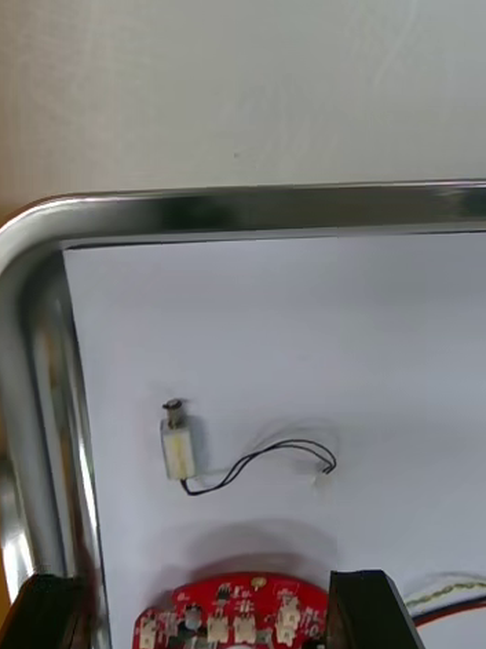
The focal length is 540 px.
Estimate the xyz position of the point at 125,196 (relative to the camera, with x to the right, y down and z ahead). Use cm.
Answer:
(-3.3, -3.6, 15.0)

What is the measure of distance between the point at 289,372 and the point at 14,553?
0.374 ft

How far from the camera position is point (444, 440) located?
0.22m

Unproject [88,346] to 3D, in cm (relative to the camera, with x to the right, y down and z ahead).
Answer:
(-5.4, 0.8, 18.6)

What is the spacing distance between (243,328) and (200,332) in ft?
0.05

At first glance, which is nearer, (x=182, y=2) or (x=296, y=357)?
(x=182, y=2)

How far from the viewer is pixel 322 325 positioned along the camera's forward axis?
0.20 m

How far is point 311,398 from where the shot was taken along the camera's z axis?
0.669ft

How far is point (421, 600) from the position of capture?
24.2 cm

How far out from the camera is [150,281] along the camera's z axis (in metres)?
0.18

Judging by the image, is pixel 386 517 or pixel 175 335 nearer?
pixel 175 335

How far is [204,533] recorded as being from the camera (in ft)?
0.71

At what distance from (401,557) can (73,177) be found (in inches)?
7.93

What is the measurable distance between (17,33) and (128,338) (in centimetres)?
10.0

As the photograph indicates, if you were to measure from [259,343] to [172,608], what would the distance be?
0.11 metres

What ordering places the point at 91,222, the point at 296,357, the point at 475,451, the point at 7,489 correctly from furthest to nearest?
the point at 475,451
the point at 296,357
the point at 7,489
the point at 91,222

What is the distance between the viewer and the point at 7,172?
16.9cm

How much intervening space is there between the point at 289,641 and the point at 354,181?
0.18 m

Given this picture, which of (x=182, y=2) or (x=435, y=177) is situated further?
(x=435, y=177)

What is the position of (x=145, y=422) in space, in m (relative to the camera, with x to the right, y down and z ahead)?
(-0.036, 0.036, 0.198)

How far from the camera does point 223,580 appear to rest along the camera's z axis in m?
0.21

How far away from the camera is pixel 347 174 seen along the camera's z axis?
7.23 inches

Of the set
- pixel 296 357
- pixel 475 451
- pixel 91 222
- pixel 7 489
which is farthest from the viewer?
pixel 475 451
